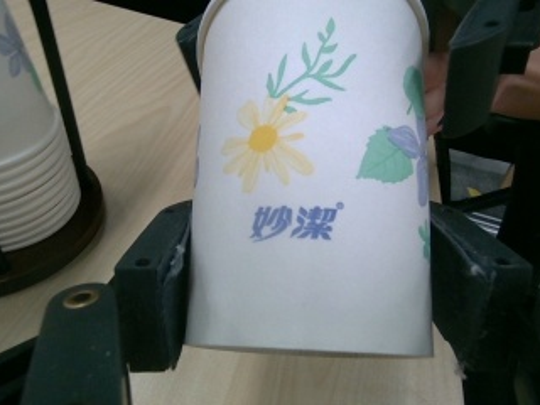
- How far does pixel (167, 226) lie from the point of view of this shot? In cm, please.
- Approx. 8 cm.
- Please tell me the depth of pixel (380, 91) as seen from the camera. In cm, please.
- Approx. 7 cm.
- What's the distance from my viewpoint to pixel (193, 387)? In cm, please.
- Approx. 16 cm.
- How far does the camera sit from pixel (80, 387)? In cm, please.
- Approx. 5 cm.
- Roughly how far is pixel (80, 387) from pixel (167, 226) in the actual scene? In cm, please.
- Approx. 3 cm.
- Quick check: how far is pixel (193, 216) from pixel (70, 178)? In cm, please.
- Approx. 15 cm.
